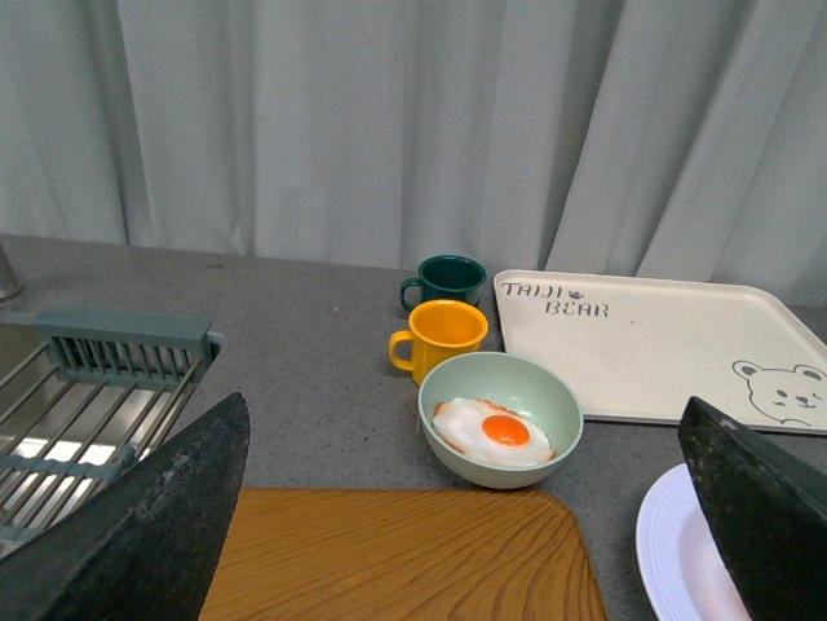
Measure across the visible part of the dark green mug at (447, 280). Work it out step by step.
Real size ≈ 9.4 cm
Opposite edges: (402, 285), (486, 277)
Size in pixels = √((486 − 402)² + (285 − 277)²) = 84 px
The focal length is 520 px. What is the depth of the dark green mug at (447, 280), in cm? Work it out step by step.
Distance from the camera = focal length × real size ÷ size in pixels = 520 × 9.4 ÷ 84 = 58.2 cm
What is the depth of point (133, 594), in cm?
6.5
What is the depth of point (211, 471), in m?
0.082
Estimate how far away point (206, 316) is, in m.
0.610
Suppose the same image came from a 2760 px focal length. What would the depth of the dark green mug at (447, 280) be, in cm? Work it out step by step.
Distance from the camera = focal length × real size ÷ size in pixels = 2760 × 9.4 ÷ 84 = 308.9 cm
